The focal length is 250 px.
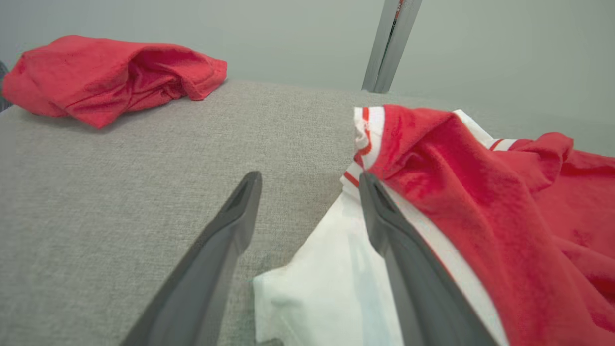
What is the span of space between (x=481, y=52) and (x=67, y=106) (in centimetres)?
76.3

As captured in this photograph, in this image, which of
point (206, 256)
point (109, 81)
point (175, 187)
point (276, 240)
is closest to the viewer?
point (206, 256)

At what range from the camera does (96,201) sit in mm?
157

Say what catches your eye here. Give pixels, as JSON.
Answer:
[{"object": "white cloth", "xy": [333, 289]}]

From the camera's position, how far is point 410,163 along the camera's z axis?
126mm

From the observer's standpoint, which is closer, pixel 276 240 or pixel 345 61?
pixel 276 240

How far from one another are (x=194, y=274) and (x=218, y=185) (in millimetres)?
120

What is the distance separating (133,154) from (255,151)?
0.10m

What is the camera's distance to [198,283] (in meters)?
0.06

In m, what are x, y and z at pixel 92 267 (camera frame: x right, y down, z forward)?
(-0.119, 0.053, 0.129)

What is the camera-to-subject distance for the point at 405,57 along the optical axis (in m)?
0.58

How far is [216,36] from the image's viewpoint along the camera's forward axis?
542 millimetres

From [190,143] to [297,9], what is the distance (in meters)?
0.45

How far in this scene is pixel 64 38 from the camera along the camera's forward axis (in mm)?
215

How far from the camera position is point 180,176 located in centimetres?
17.9

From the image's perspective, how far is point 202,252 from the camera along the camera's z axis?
6.7 cm

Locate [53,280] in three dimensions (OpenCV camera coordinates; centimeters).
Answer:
(-13.6, 5.8, 12.2)

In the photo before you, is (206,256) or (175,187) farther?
(175,187)
